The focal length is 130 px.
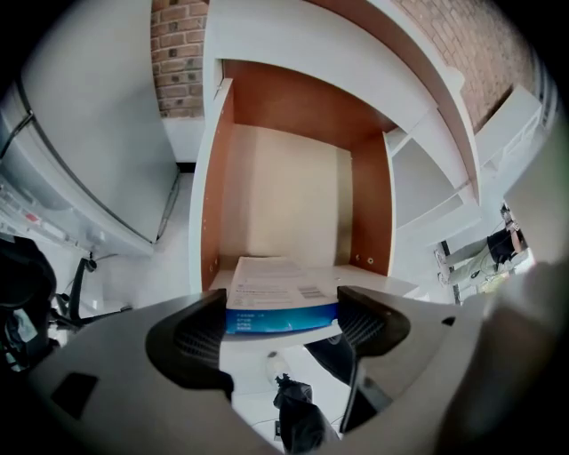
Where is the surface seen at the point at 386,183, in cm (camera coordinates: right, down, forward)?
(18.2, -7.2, 19.8)

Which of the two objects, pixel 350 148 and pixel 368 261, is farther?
pixel 350 148

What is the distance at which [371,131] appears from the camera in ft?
0.670

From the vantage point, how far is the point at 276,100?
164 mm

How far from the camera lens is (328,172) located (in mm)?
260

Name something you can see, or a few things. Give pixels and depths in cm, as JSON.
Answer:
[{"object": "box", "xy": [276, 286], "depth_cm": 9.9}, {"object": "brown drawer wall", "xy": [366, 213], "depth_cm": 24.0}]

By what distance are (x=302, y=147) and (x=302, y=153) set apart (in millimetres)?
13

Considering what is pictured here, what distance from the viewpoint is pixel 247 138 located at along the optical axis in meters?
0.218

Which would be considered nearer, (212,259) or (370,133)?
(212,259)

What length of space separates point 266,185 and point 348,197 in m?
0.179

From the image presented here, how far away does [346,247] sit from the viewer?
10.54 inches

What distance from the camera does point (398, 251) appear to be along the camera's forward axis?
950 millimetres

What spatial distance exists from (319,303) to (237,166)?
22.9cm

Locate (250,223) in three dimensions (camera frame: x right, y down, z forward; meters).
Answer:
(-0.056, -0.001, 0.219)

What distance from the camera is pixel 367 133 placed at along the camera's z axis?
0.693ft

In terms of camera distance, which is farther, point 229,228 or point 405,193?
point 405,193

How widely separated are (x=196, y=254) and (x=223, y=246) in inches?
3.95

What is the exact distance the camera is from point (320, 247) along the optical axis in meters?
0.251
